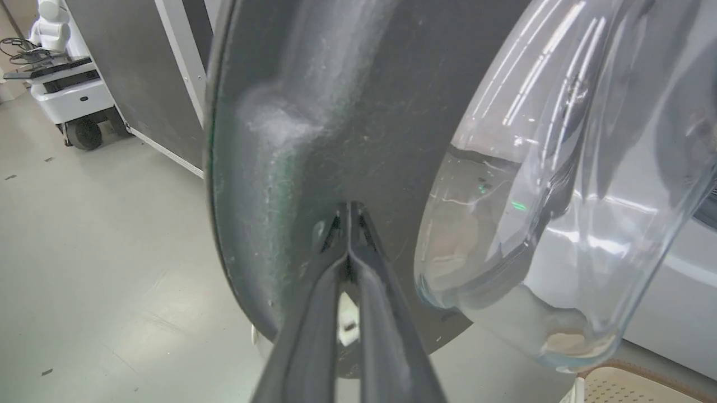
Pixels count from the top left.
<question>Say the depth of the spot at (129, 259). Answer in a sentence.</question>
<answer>Looking through the camera, the spot at (129, 259) is about 0.840 metres away.</answer>
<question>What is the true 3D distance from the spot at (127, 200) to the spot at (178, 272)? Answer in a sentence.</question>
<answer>The actual distance between the spot at (127, 200) and the spot at (178, 272) is close to 0.546 metres.</answer>
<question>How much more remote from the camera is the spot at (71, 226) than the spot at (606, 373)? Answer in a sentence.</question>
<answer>Relative to the spot at (606, 373), the spot at (71, 226) is further back by 0.601 metres.</answer>
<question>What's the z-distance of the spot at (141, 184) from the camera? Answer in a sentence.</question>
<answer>The range from the camera to the spot at (141, 184) is 1.113 metres.</answer>
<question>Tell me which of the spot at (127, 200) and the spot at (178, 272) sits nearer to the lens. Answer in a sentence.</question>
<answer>In the comparison between the spot at (127, 200) and the spot at (178, 272), the closer to the camera is the spot at (178, 272).</answer>
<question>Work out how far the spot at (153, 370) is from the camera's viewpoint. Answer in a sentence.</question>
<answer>Seen from the camera, the spot at (153, 370) lies at a depth of 0.578 metres.</answer>
